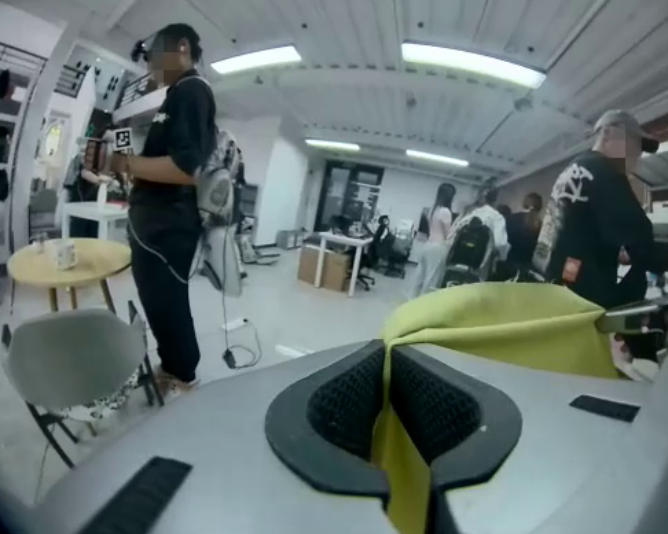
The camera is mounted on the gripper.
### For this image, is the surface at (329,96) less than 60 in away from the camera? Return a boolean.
false

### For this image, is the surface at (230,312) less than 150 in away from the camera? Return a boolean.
true

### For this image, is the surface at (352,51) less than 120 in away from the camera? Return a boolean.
true

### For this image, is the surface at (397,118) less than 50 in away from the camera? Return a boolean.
false

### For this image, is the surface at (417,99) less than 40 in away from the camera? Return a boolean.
false

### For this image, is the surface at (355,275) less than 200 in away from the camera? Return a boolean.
true

